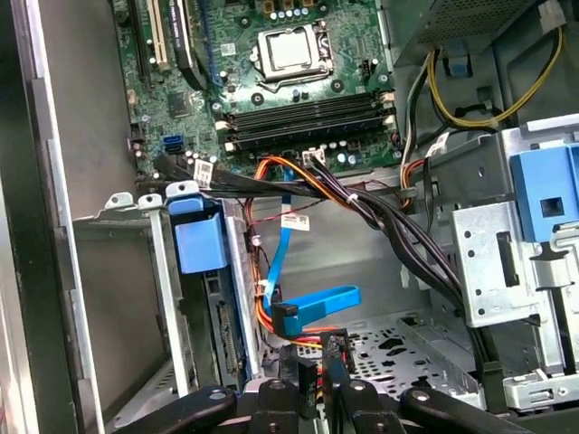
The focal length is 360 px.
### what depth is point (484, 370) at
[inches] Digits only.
6.8

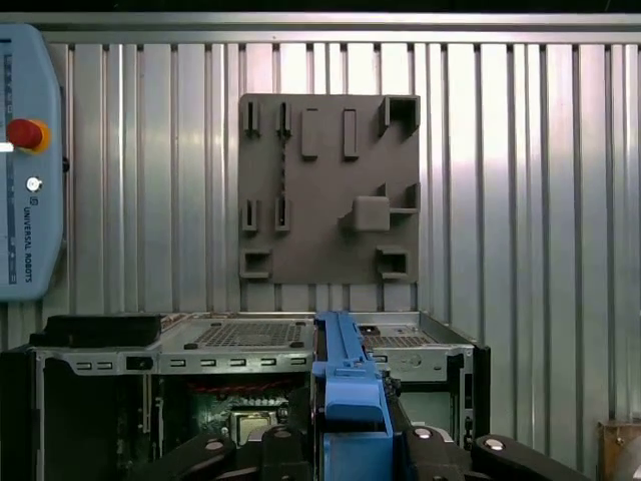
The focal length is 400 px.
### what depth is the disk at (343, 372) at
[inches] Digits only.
5.8

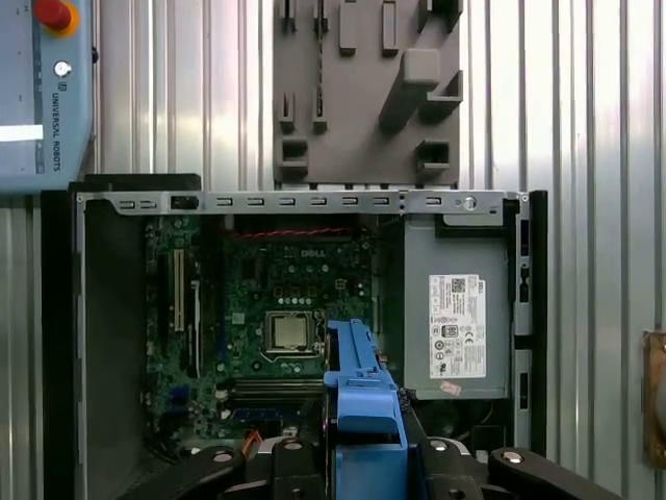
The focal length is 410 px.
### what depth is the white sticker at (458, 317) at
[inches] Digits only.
12.1

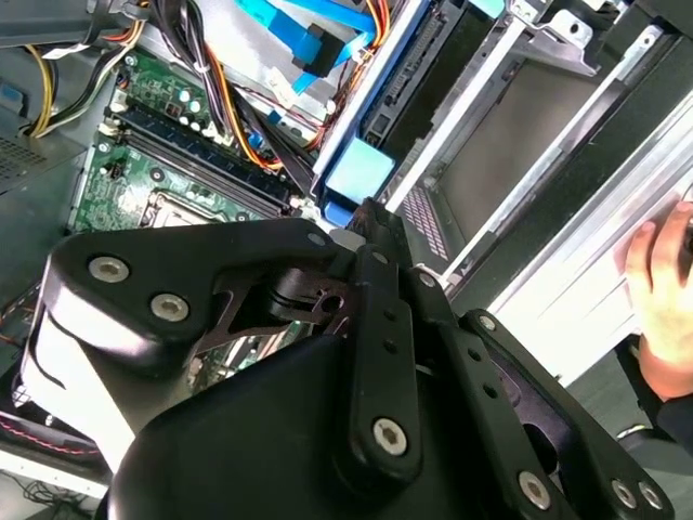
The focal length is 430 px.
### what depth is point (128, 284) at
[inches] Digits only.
2.9

